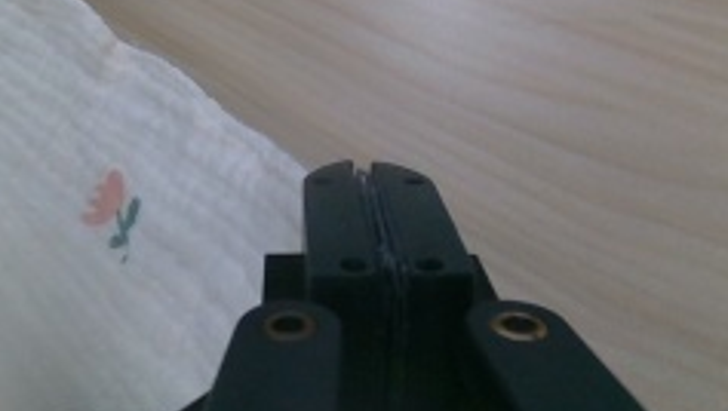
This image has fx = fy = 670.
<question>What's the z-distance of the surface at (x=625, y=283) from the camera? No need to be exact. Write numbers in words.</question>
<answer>one hundred seventy-three millimetres</answer>
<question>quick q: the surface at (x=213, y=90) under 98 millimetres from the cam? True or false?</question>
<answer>false</answer>
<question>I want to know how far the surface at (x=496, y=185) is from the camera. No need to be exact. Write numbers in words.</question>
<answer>one hundred ninety-six millimetres</answer>
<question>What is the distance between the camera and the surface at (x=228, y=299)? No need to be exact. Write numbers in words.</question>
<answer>one hundred sixty-two millimetres</answer>
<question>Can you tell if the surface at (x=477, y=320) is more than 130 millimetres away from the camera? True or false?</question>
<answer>false</answer>
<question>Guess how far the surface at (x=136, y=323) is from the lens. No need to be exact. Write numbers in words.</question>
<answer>one hundred sixty-six millimetres</answer>
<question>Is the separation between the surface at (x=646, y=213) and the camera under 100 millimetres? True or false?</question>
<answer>false</answer>
